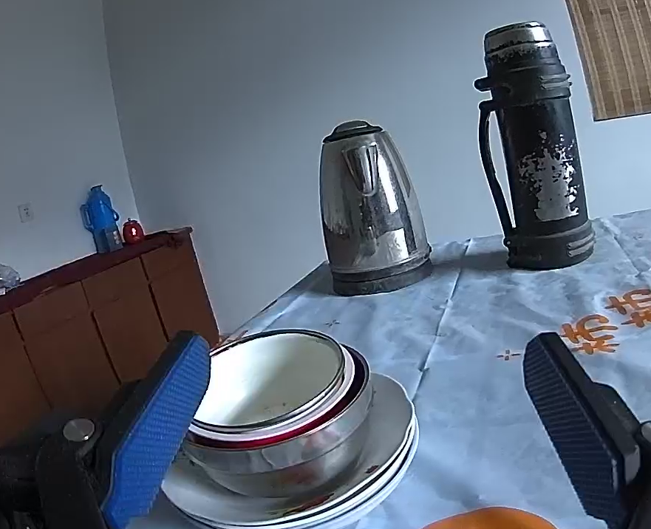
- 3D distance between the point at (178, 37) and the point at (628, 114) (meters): 2.304
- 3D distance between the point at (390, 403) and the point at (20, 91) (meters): 2.589
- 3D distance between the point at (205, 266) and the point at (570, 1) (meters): 2.338
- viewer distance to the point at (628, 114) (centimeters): 148.0
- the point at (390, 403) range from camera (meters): 0.302
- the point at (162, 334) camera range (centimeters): 229.7
